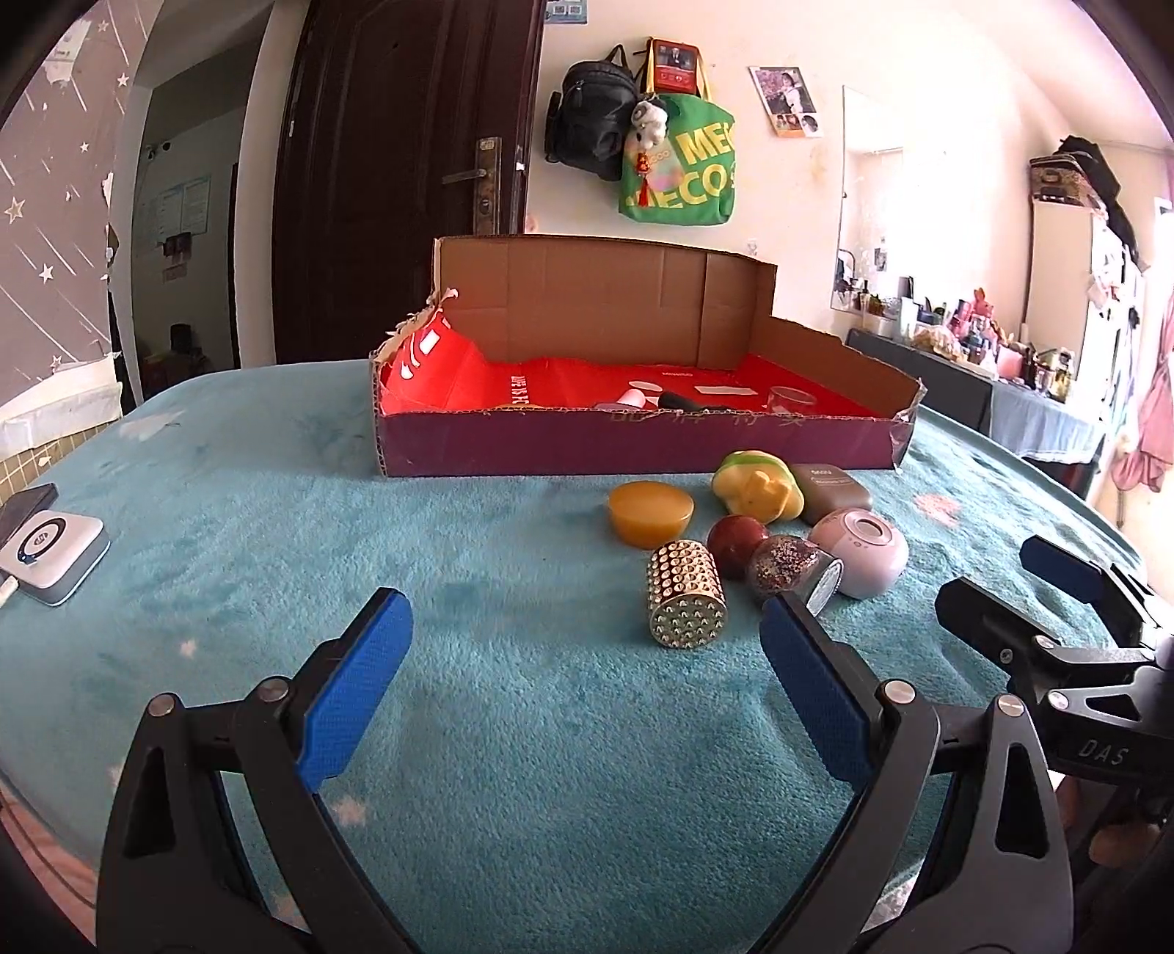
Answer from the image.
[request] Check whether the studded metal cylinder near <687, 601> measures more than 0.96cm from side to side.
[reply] Yes.
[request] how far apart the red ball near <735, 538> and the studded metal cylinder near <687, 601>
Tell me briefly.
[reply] Looks like 4.8cm.
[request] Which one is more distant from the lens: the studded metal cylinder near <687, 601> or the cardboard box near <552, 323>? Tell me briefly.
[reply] I think the cardboard box.
